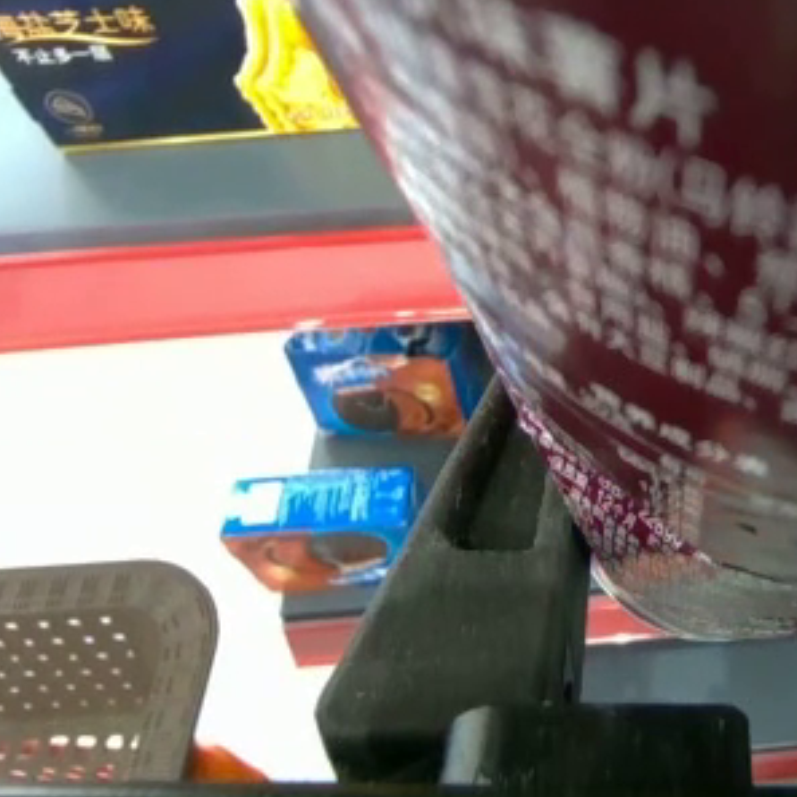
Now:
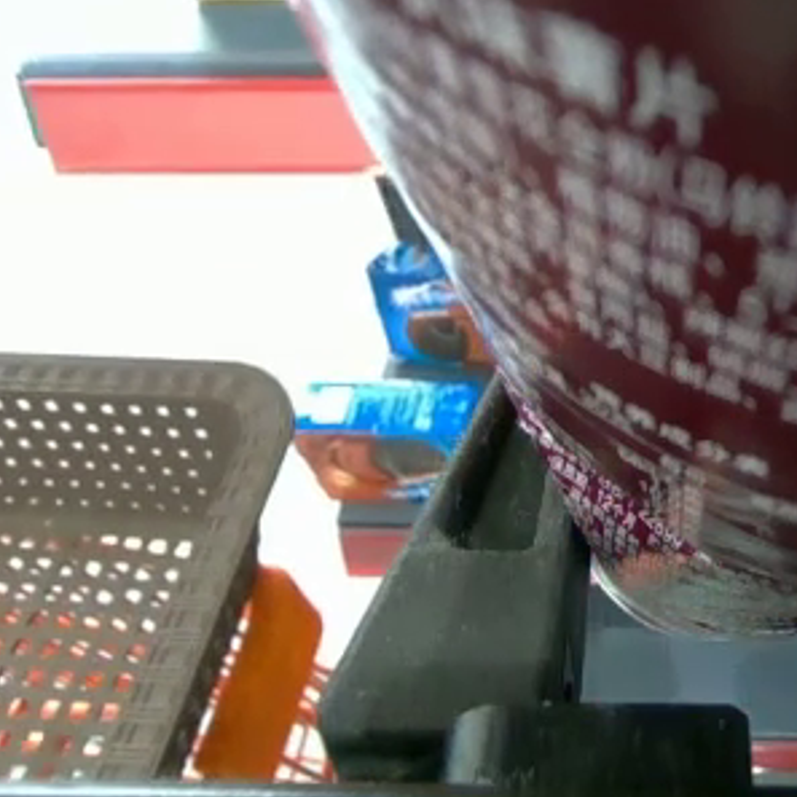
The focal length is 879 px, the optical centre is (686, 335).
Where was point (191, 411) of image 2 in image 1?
[106, 619]
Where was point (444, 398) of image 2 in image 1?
[379, 485]
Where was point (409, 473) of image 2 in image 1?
[350, 562]
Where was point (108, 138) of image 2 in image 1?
out of view
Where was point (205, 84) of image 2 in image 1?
[75, 256]
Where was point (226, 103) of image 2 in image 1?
[107, 274]
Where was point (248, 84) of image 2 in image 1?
[123, 252]
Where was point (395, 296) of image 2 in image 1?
[318, 374]
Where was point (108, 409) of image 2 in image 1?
[13, 626]
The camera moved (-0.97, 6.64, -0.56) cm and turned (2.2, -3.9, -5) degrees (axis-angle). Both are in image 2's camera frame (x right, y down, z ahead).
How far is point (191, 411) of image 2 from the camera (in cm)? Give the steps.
In image 1: (106, 619)
Lens distortion: too large to triangulate
Depth by eye: about 31.9 cm
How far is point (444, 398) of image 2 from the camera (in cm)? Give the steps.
In image 1: (379, 485)
Lens distortion: small
Corrected for the turn = (379, 485) rotated by (-2.2, 3.9, 5) degrees = (430, 492)
Parallax in y = 492 - 398 = 94 px
Pixels from centre = 492 - 335 = 157 px
Depth = (focal length * move down - pixels from centre * move ahead) / parallax = (879 * 6.64 - 157 * (-0.56)) / 94 = (5836.56 - (-87.92)) / 94 = 5924.48 / 94 = 63.0 cm
